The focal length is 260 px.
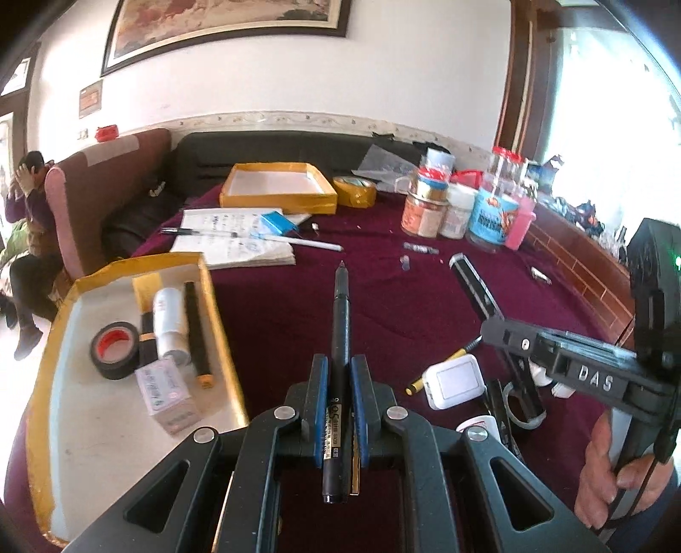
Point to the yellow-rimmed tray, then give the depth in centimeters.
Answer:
[213, 323], 20.0 centimeters

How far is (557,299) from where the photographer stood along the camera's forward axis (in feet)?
1.31

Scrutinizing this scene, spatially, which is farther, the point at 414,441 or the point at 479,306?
the point at 479,306

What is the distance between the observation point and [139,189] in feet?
3.60

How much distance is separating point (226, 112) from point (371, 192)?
4.773 ft

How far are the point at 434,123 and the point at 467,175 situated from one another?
0.61 meters

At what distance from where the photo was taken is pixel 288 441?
0.230 feet

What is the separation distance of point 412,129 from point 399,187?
68.1 centimetres

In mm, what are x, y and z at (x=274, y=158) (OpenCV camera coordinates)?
(-363, -787, 1355)

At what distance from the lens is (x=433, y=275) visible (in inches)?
15.27

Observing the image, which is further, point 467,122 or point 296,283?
point 467,122

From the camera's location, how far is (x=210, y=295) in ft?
0.73

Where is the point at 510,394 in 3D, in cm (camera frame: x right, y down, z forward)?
(18.2, 10.7, 21.4)

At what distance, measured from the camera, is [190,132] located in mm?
1340

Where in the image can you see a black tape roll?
(114, 350)

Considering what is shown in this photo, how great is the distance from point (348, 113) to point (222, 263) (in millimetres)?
1575

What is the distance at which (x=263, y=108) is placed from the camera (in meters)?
1.34

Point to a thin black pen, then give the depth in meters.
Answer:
[341,323], 0.133 meters

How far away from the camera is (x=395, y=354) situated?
10.06 inches
